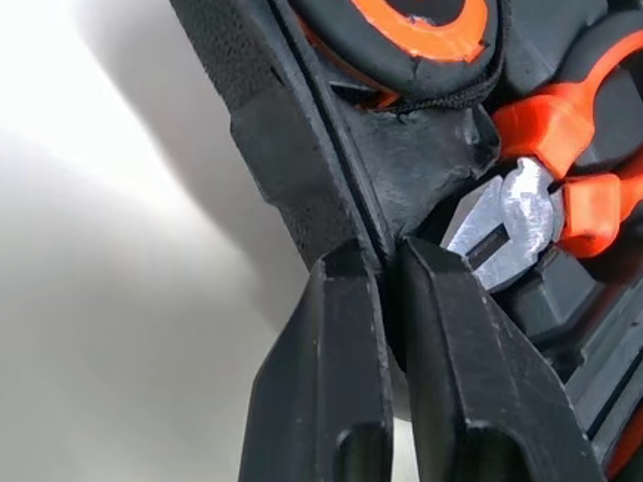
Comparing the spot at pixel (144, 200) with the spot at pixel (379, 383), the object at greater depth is the spot at pixel (144, 200).
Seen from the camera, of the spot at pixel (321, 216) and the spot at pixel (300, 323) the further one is the spot at pixel (321, 216).
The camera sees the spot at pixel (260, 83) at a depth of 9.7 centimetres.
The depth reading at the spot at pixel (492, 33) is 12.3 centimetres.
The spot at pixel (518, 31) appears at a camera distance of 13.9 centimetres.
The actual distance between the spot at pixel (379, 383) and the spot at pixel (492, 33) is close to 9.0 centimetres.
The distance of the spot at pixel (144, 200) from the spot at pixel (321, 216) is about 7.3 centimetres.
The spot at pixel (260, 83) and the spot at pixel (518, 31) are 7.5 centimetres apart.
